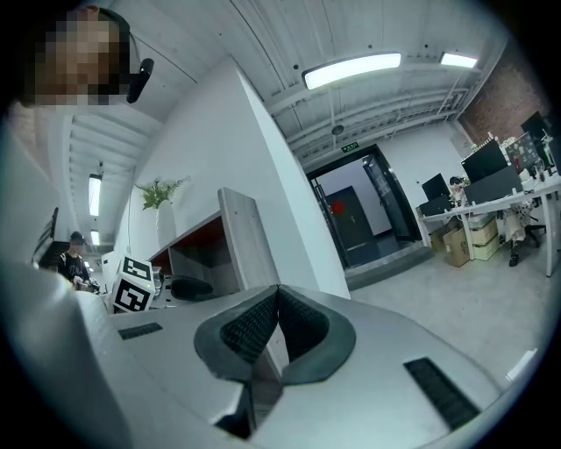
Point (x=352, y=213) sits 137.8 inches from the camera.
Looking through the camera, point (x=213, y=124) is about 20.2 inches away.
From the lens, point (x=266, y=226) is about 13.8 inches away.
